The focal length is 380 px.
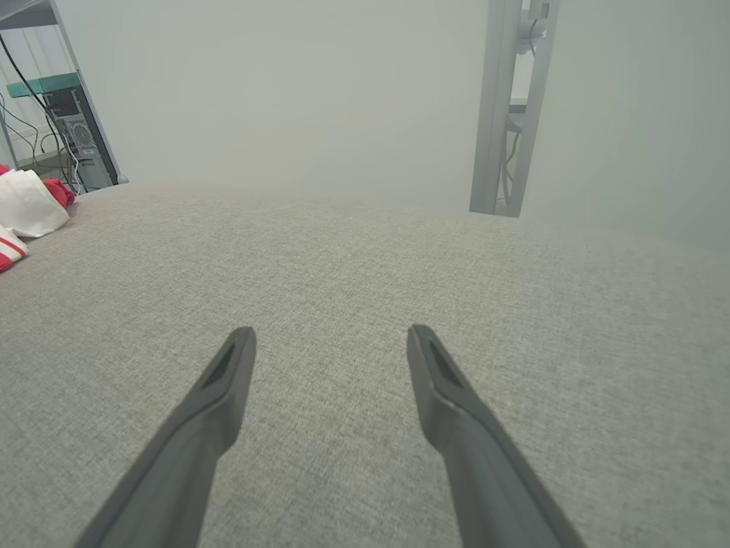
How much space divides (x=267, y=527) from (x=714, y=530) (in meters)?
0.116

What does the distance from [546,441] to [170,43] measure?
89.4 cm

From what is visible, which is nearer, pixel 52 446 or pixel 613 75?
pixel 52 446

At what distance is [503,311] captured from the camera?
17.6 cm

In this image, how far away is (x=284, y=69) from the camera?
63.4 centimetres

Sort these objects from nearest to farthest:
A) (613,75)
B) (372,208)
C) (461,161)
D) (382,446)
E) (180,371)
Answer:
(382,446) < (180,371) < (372,208) < (613,75) < (461,161)

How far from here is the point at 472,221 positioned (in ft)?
0.971

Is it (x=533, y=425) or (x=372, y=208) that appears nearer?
(x=533, y=425)

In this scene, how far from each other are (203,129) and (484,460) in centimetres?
87.9

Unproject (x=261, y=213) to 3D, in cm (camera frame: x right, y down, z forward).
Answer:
(-8.9, -5.2, 32.0)

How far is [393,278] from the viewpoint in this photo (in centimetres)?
20.5

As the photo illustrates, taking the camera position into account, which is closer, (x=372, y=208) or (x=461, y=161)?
(x=372, y=208)

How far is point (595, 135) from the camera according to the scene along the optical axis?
48.9cm

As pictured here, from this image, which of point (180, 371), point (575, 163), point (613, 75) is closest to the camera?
point (180, 371)

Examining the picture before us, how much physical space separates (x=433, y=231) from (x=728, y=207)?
1.347 ft

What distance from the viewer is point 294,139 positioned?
690 millimetres

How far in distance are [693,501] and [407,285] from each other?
0.130m

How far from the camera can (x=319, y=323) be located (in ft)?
0.561

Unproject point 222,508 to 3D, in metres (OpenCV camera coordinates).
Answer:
(-0.042, 0.069, 0.101)

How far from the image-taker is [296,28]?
59.2 centimetres

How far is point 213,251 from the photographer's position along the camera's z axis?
0.806ft

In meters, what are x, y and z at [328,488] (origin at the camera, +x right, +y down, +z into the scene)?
(-0.011, 0.063, 0.105)

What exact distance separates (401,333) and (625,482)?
0.088 metres
